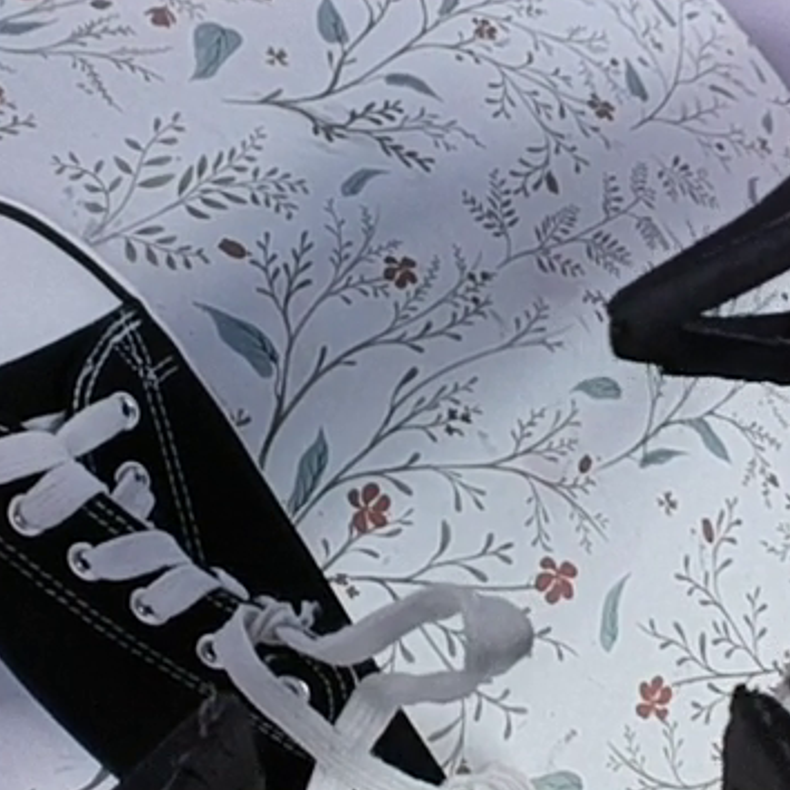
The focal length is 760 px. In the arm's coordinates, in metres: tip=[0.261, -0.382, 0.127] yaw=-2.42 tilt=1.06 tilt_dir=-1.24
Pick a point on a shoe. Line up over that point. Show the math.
Shoe: at (79, 494)
Going straight down, the gripper lands at: (325, 727)
Gap right in the image ~ -0.054 m
Gap up in the image ~ 0.042 m
Image right, in the arm's axes = (cos(yaw), sin(yaw)) = (cos(-2.42), sin(-2.42)) = (-0.751, -0.661)
Image up, in the arm's axes = (-sin(yaw), cos(yaw)) = (0.661, -0.751)
Move = gap right * image right + gap up * image up = -0.054 * (-0.751, -0.661) + 0.042 * (0.661, -0.751) = (0.068, 0.004) m
New position = tip + move = (0.261, -0.382) + (0.068, 0.004) = (0.329, -0.378) m
Distance to move = sqrt(0.068**2 + 0.004**2) = 0.068 m
Lined up before moving (within 0.02 m)? 0.068 >= 0.02, so no
